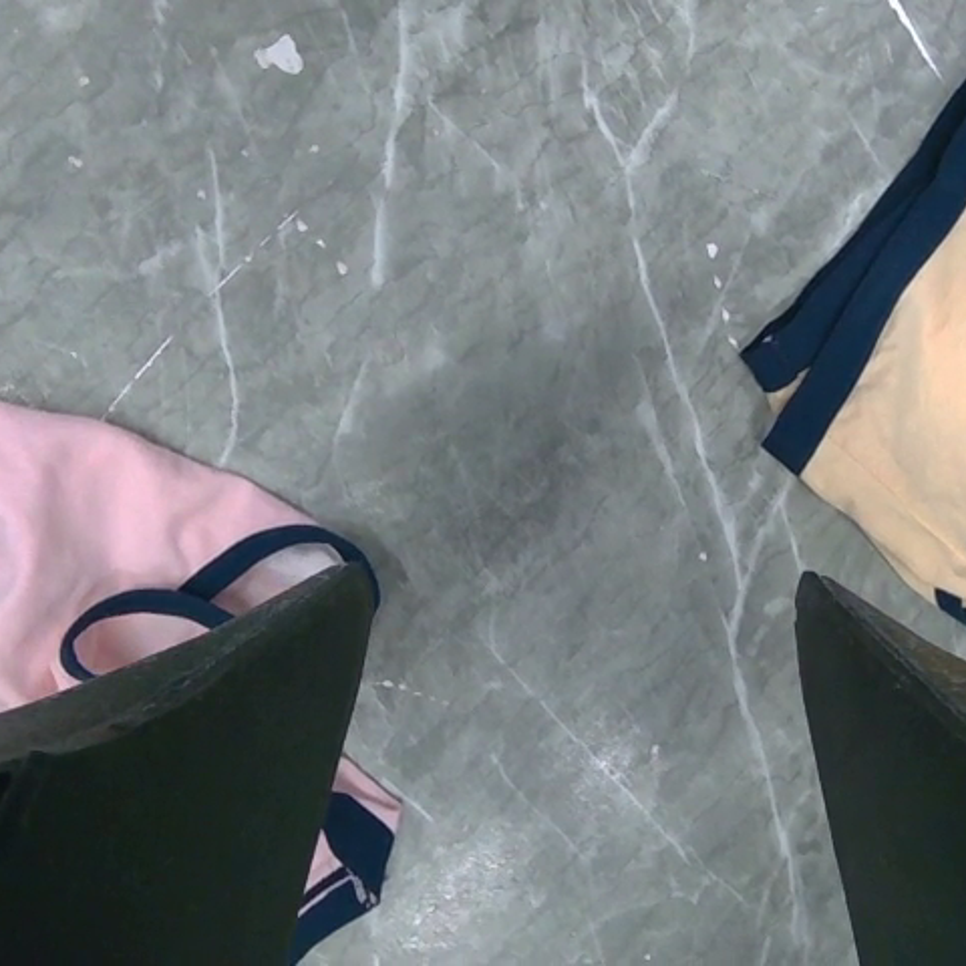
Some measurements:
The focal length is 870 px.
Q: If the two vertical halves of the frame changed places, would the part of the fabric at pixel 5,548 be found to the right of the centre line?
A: yes
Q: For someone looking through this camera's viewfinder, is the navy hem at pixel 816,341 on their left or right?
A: right
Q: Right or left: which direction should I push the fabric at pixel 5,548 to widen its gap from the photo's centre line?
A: left
